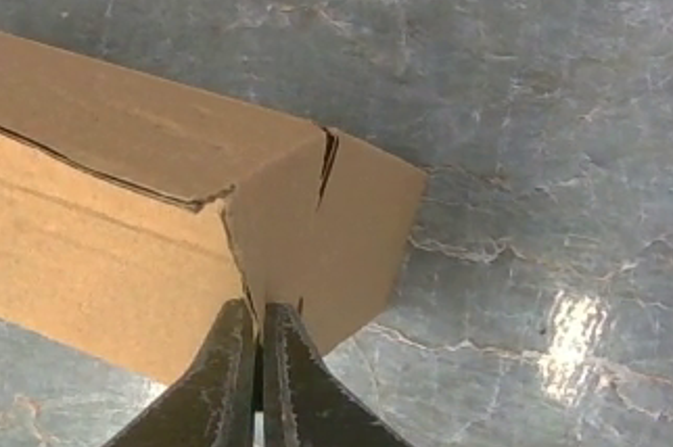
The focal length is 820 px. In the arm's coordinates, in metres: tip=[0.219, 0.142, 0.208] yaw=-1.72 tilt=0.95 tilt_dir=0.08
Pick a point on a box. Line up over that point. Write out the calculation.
Box: pixel (88, 199)
Going straight down, the gripper lands at: (407, 282)
Gap right in the image ≈ -0.034 m
Gap up in the image ≈ 0.022 m
Image right, in the arm's axes = (cos(yaw), sin(yaw)) = (cos(-1.72), sin(-1.72)) = (-0.149, -0.989)
Image up, in the arm's axes = (-sin(yaw), cos(yaw)) = (0.989, -0.149)
Move = gap right × image right + gap up × image up = -0.034 × (-0.149, -0.989) + 0.022 × (0.989, -0.149) = (0.027, 0.030) m
New position = tip + move = (0.219, 0.142) + (0.027, 0.030) = (0.246, 0.172) m
Distance to move = √(0.027² + 0.030²) = 0.040 m
Lined up before moving (within 0.02 m)? 0.040 ≥ 0.02, so no
